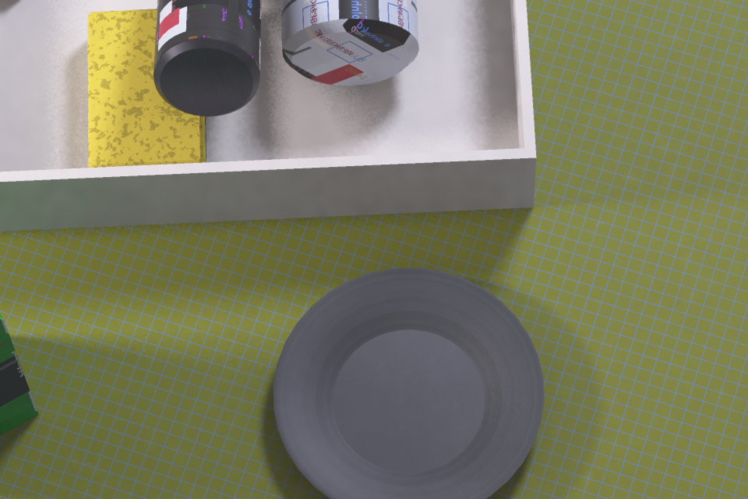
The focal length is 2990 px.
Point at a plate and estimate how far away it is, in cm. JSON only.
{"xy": [408, 389], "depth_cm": 187.3}
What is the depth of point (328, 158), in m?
1.860
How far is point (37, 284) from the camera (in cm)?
191.3
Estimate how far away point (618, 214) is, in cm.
192.2
